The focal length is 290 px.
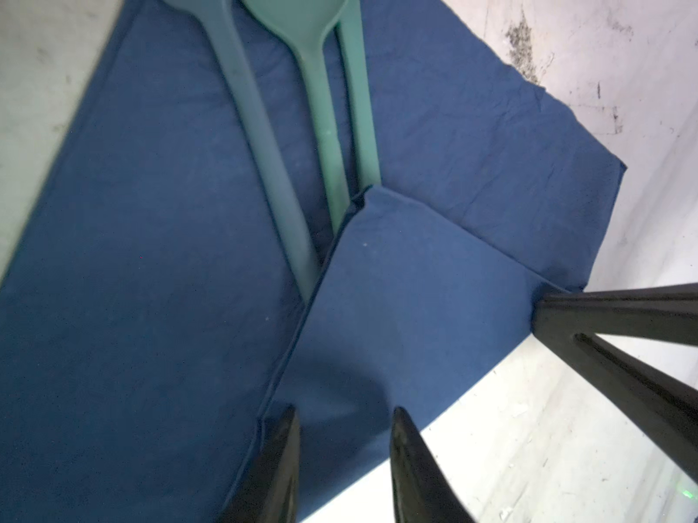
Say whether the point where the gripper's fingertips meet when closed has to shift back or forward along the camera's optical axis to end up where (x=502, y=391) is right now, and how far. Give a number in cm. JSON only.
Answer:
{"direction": "forward", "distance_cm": 4.1}

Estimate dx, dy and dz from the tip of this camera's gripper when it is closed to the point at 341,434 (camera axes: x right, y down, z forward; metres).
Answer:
(-0.001, 0.004, 0.003)

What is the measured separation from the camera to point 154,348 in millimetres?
79

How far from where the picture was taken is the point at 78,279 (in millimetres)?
73

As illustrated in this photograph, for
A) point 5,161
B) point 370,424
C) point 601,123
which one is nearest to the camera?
point 5,161

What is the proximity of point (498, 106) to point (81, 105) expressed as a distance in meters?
0.137

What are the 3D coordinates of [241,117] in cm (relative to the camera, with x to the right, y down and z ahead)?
(-3.0, -3.7, 8.1)

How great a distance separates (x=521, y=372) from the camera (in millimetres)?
140

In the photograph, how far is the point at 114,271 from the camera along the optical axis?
7.5 cm

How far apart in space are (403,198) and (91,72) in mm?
91

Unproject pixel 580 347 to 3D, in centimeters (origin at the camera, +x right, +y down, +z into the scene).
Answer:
(9.3, 3.2, 11.9)

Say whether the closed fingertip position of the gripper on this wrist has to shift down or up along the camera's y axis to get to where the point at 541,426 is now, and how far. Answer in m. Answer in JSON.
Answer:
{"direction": "down", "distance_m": 0.027}

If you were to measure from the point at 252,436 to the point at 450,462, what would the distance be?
0.087 m

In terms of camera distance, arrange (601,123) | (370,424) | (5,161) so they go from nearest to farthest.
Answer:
(5,161) < (370,424) < (601,123)

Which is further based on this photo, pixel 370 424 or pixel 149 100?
pixel 370 424

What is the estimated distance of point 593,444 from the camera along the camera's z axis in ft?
0.545

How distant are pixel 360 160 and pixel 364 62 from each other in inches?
1.13

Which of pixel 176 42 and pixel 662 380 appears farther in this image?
pixel 662 380

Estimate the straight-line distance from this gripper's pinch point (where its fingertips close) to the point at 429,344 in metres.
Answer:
0.040

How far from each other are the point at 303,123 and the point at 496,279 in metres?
0.093

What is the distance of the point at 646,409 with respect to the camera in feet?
0.340

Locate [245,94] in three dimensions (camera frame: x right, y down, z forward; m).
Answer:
(-0.028, -0.042, 0.079)

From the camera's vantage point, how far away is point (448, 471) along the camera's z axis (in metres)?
0.127

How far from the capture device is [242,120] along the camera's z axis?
81 millimetres

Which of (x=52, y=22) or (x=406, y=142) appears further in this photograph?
(x=406, y=142)

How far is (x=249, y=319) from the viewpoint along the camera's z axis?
0.088m

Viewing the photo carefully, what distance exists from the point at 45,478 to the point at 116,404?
0.022 metres
